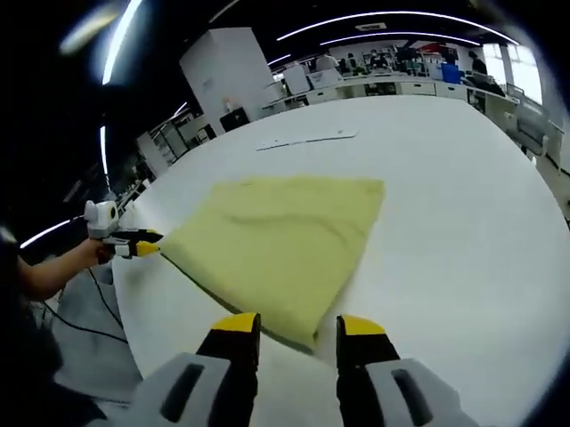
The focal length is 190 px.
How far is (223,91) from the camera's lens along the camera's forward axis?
2174 millimetres

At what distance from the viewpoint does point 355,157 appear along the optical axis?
301mm

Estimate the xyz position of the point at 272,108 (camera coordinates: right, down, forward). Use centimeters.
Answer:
(-35.1, -184.2, 247.5)

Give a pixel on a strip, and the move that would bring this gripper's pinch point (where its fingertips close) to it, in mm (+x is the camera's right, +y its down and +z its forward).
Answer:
(307,138), offset (22, -289, 323)

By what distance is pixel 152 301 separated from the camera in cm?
22.0

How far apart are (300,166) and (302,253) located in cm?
20.7

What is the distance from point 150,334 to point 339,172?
0.38 m

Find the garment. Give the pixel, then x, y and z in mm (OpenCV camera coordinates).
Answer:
(276,240), at (-21, 15, 215)

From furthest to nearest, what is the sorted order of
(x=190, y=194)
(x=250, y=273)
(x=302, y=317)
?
(x=190, y=194) > (x=250, y=273) > (x=302, y=317)

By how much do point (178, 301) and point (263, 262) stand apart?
134 mm

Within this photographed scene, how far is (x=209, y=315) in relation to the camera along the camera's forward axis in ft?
0.57

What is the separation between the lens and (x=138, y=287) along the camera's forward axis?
262mm

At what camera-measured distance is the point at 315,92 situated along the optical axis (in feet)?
5.99

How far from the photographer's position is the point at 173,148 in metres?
4.95

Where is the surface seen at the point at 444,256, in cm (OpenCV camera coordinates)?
(13.4, 2.6, 12.8)

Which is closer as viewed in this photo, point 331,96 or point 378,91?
point 331,96

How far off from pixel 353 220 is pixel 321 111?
675 millimetres

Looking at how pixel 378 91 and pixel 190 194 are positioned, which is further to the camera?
pixel 378 91

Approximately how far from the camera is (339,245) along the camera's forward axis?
0.586ft
